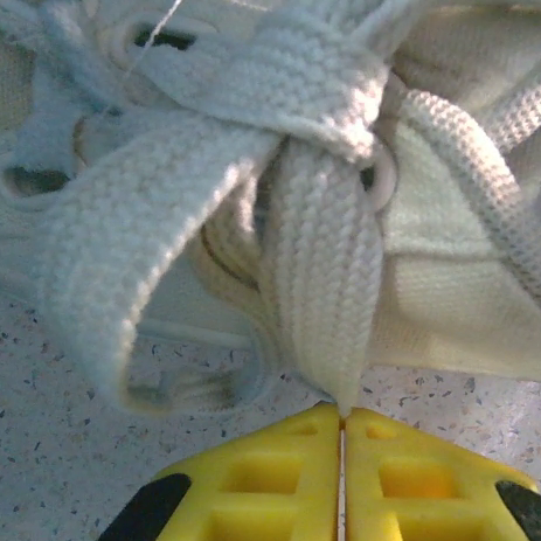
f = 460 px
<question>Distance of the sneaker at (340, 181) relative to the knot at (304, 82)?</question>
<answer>1.2 centimeters</answer>
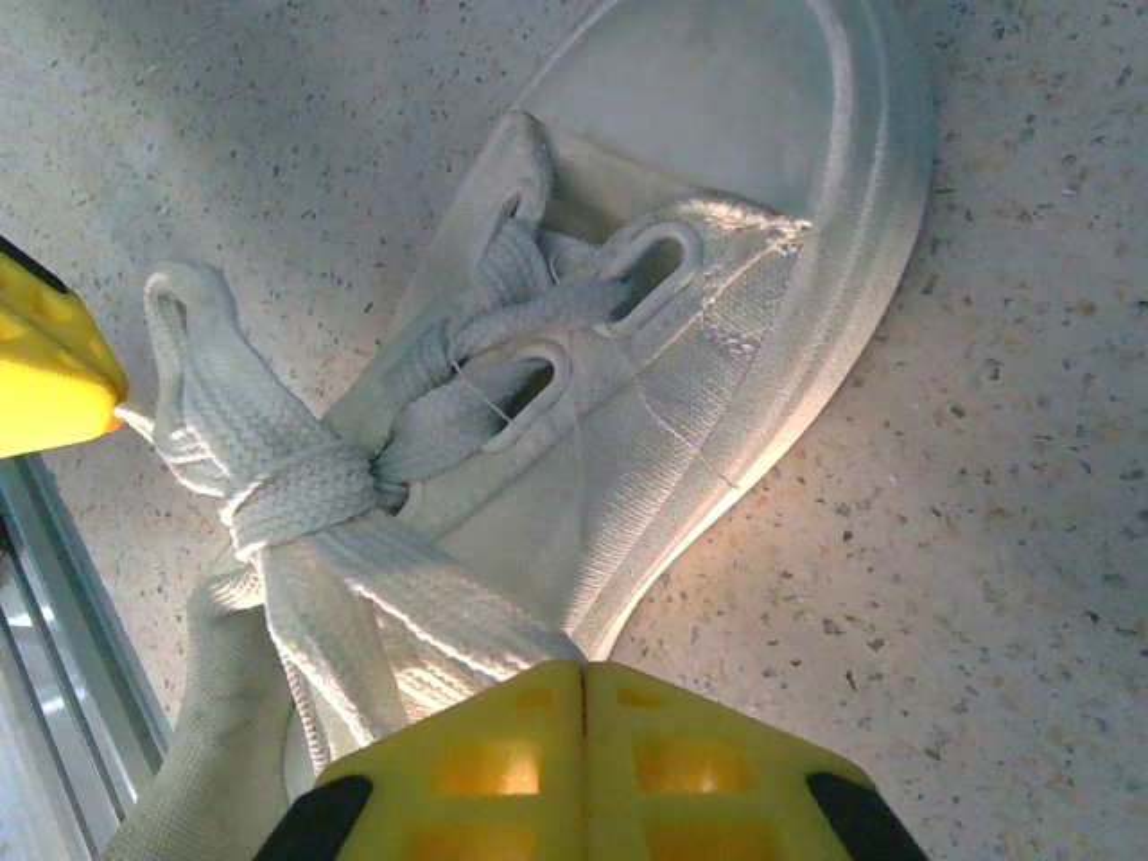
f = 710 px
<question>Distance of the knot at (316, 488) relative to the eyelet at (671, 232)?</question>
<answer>7.4 centimeters</answer>
